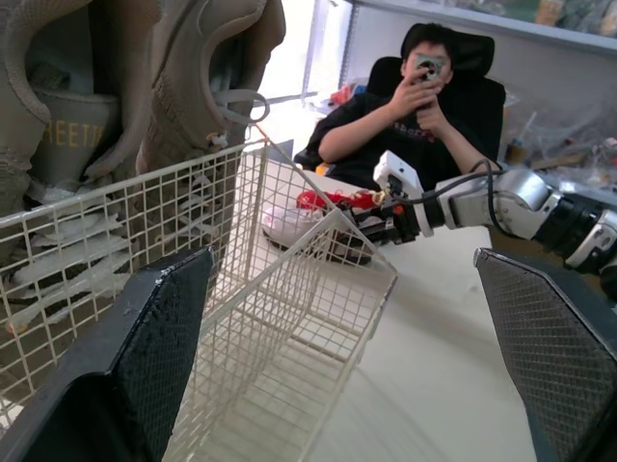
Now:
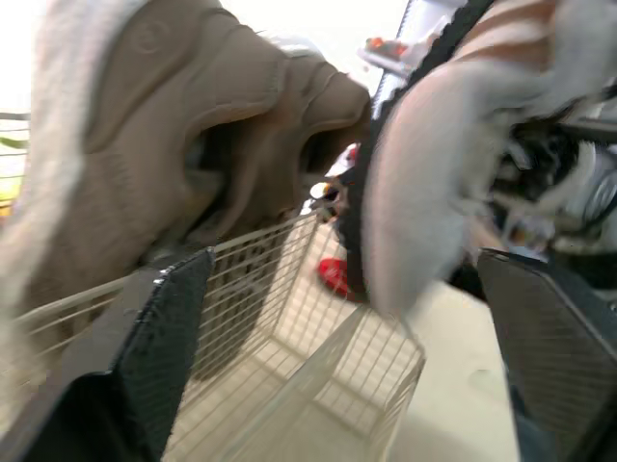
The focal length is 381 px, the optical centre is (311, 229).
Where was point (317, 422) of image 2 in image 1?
[298, 354]
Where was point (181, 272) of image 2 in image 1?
on the gripper
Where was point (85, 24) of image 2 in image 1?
out of view
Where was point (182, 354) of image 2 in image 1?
on the gripper
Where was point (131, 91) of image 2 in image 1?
out of view
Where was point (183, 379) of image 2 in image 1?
on the gripper
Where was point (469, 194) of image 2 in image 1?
moved
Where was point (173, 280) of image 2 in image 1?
on the gripper
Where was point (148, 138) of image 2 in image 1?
out of view
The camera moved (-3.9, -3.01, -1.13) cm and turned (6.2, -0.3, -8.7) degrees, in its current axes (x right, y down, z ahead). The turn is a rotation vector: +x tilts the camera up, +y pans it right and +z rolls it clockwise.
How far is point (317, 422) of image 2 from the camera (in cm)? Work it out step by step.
Same point in image 1: (298, 354)
Lens distortion: small
Without the rotation = (298, 354) rotated by (-6.2, 0.3, 8.7) degrees = (277, 398)
Parallax in x = 277 − 317 = -40 px
Pixels from centre = 277 − 311 = -34 px
Depth = (focal length × move right − pixels from centre × move ahead) / parallax = (381 × (-3.9) − (-34) × (-1.13)) / (-40) = (-1485.9 − 38.42) / (-40) = -1524.32 / (-40) = 38.1 cm
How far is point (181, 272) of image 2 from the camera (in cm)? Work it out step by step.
Same point in image 1: it moves with the camera, so can't triangulate
Depth by eye ≈ 8.0 cm
